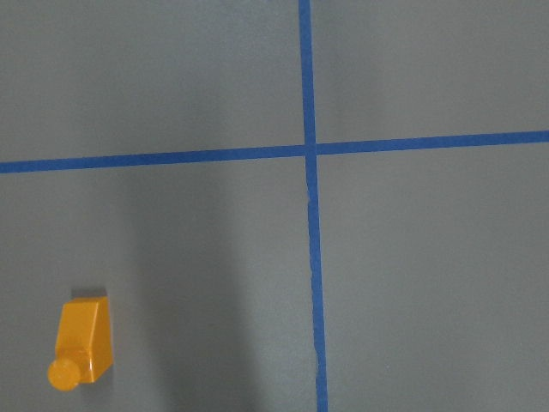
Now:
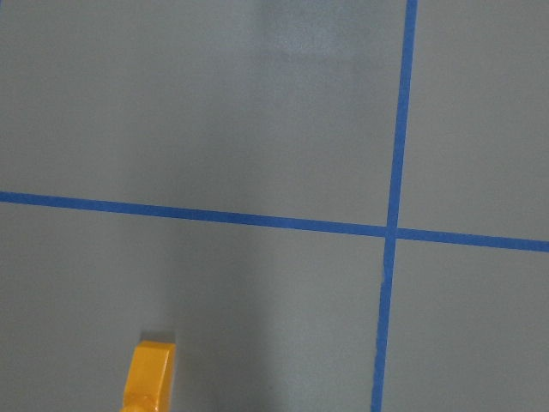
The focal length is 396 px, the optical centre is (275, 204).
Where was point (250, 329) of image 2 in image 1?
[181, 270]
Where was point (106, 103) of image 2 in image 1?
out of view
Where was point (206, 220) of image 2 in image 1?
[117, 165]
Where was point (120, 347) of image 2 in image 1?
[53, 308]
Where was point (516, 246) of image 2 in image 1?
[441, 145]
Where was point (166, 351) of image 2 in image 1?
[95, 304]
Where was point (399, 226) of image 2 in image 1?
[317, 142]
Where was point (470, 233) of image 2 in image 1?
[392, 139]
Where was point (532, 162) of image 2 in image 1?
[447, 54]
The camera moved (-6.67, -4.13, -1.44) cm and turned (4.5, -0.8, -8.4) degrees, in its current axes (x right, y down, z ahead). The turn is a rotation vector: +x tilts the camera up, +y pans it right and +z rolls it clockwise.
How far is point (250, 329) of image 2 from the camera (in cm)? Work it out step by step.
Match in image 1: (181, 270)
Lens distortion: small
With the camera's turn undone = (181, 270) rotated by (-4.5, 0.8, 8.4) degrees = (174, 288)
Disparity in x = 174 - 250 = -76 px
Pixels from centre = 174 - 275 = -101 px
Depth = (focal length × move right - pixels from centre × move ahead) / disparity = (396 × (-6.67) - (-101) × (-1.44)) / (-76) = (-2641.32 - 145.44) / (-76) = -2786.76 / (-76) = 36.7 cm
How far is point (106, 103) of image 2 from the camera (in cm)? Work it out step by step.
Match in image 1: out of view, so can't triangulate
Depth by eye ≈ 37.7 cm
